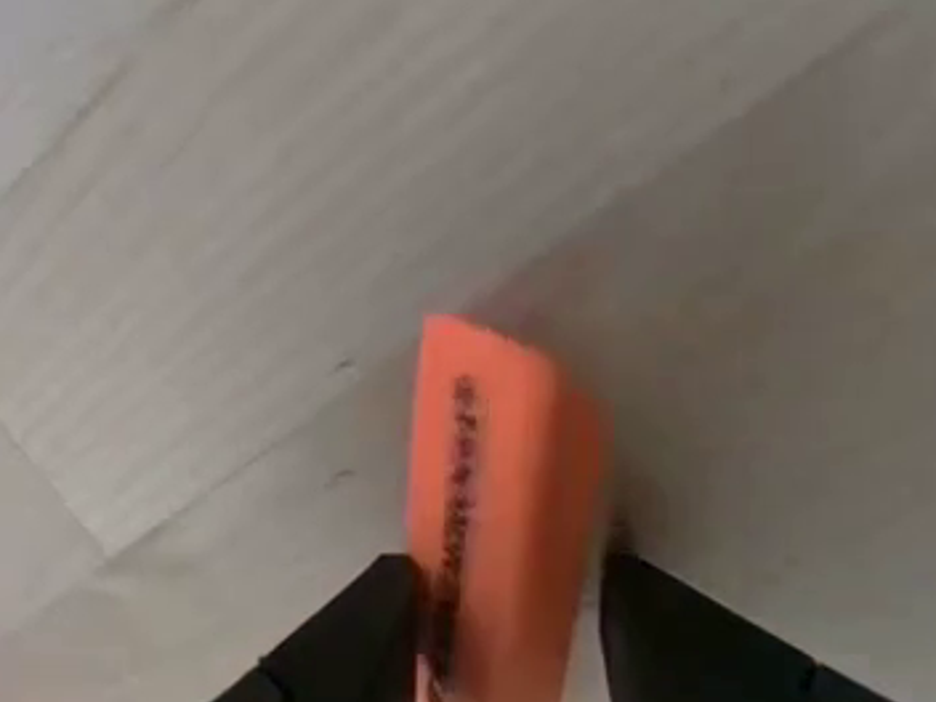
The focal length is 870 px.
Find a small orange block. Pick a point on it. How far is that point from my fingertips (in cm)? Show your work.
Where the fingertips would meet: at (525, 595), depth ≈ 10.9 cm
Small orange block: at (498, 575), depth ≈ 9.7 cm
Forward = object depth - fingertip depth = 9.7 - 10.9 = -1.2 cm
Right of the fingertips ≈ -0.4 cm
Down from the fingertips ≈ -0.4 cm
Total distance = sqrt(forward^2 + right^2 + down^2) = sqrt((-1.2)^2 + (-0.4)^2 + (-0.4)^2) = 1.3 cm
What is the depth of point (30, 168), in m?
0.11
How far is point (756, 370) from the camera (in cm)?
9.4
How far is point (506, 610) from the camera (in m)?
0.10
